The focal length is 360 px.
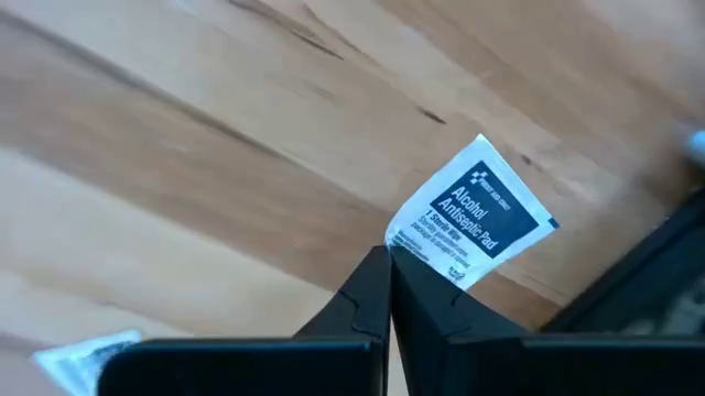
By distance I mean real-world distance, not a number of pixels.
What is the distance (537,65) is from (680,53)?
0.05 m

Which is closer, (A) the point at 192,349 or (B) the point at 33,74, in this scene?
(A) the point at 192,349

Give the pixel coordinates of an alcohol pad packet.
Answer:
[476,211]

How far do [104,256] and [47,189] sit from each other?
0.03m

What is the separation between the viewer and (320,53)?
114 millimetres

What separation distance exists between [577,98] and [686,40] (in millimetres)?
36

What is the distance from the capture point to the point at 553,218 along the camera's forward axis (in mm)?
146

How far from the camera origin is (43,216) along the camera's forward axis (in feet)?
0.44

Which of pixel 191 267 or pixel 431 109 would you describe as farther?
pixel 191 267

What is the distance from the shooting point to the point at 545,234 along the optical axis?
0.488 ft

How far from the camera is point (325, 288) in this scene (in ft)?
0.52

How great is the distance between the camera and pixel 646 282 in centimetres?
14.7

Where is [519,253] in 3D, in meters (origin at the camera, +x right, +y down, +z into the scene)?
(0.069, 0.023, 0.152)

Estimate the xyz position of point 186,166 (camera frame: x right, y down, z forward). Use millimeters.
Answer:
(-60, -12, 129)

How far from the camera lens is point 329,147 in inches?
5.05

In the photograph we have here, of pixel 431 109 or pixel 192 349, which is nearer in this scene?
pixel 192 349

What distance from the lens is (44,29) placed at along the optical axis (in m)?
0.11
